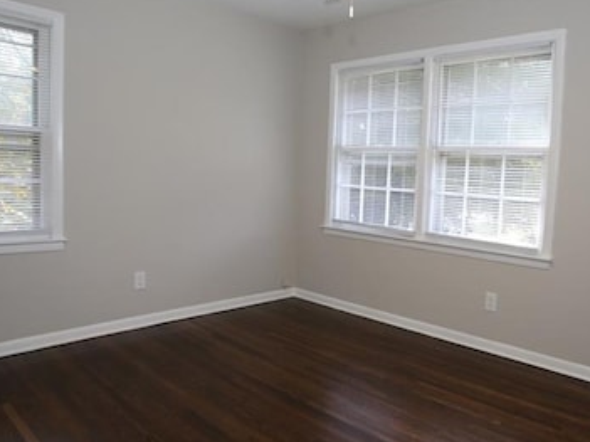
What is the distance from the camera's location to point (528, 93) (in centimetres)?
314

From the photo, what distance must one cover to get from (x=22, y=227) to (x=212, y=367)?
5.07 ft

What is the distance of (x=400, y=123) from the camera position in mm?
3993

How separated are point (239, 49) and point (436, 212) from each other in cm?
217

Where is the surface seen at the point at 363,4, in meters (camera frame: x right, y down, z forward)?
(0.56, -1.71, 3.77)

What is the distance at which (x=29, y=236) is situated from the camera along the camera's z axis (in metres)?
3.49

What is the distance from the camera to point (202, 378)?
302cm

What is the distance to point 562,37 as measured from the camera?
9.49 ft

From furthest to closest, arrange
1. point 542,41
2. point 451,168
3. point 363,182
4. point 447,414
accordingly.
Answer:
point 363,182, point 451,168, point 542,41, point 447,414

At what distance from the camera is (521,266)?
10.4ft

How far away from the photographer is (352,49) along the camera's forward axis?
167 inches

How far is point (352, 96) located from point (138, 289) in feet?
7.89

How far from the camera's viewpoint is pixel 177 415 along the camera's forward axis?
102 inches

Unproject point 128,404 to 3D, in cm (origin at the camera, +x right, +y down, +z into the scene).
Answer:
(-84, 95, 273)

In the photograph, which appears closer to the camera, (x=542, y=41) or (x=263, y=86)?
(x=542, y=41)

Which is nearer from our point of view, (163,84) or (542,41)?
(542,41)

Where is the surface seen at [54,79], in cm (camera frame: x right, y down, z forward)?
(-153, -92, 344)

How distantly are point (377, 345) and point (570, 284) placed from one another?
4.58 feet

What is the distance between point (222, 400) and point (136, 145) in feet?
6.62

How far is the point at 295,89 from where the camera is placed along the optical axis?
186 inches

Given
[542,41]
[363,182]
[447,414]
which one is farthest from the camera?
[363,182]

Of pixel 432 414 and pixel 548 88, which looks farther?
pixel 548 88

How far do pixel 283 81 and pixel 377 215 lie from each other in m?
1.55
